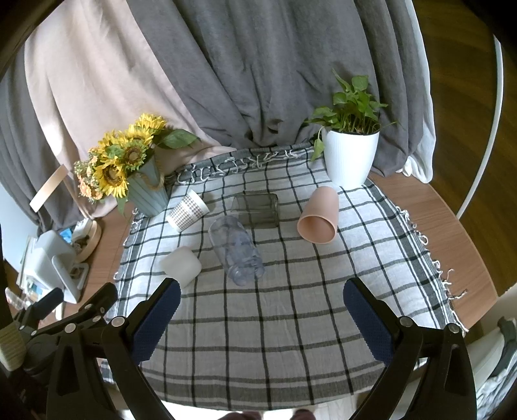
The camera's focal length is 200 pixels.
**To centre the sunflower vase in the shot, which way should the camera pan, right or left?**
left

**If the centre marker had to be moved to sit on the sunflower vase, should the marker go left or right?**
left

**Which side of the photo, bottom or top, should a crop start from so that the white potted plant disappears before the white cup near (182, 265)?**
top

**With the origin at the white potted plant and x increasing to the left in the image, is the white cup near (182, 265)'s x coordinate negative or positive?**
positive

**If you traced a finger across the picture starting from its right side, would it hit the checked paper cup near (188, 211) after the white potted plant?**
yes

